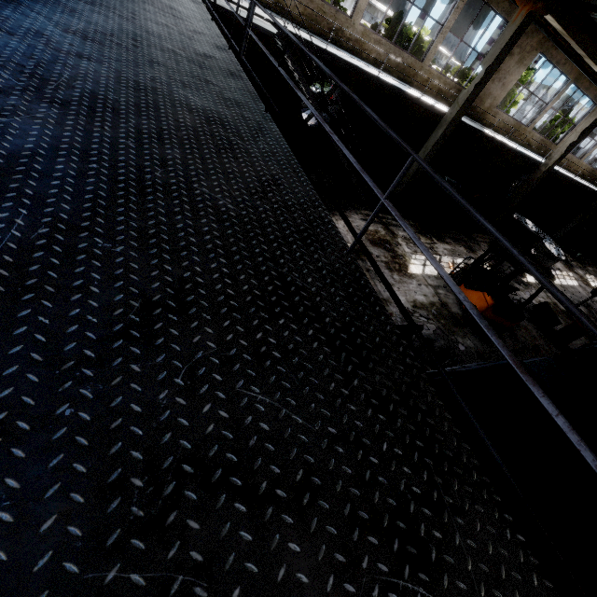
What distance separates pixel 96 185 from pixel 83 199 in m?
0.13

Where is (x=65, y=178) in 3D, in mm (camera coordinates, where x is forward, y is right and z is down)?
(1359, -1060, -546)

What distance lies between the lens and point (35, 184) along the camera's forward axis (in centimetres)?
127

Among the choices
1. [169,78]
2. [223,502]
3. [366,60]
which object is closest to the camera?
[223,502]

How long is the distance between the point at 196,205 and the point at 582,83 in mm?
25436

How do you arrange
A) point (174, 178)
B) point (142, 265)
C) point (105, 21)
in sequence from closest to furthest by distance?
point (142, 265), point (174, 178), point (105, 21)

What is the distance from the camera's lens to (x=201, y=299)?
4.02 ft

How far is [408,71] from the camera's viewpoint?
13.4 meters

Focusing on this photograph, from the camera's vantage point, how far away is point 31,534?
0.64 meters

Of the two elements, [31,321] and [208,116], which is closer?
[31,321]

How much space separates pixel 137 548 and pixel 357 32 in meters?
15.7

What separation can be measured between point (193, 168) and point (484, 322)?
1.79m

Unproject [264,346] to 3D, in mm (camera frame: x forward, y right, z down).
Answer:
(1201, -137, 193)

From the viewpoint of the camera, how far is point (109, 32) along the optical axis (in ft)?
9.14

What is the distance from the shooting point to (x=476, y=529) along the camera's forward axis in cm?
106

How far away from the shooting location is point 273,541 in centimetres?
80

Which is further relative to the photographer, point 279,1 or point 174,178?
point 279,1

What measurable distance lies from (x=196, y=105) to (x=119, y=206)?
63.7 inches

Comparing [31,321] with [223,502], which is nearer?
[223,502]

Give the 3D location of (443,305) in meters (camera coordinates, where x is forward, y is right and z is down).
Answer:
(10.26, 4.98, 0.24)

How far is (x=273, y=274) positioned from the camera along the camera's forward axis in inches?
59.3

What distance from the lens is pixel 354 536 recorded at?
0.89 meters

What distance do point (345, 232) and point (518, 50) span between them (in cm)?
1333
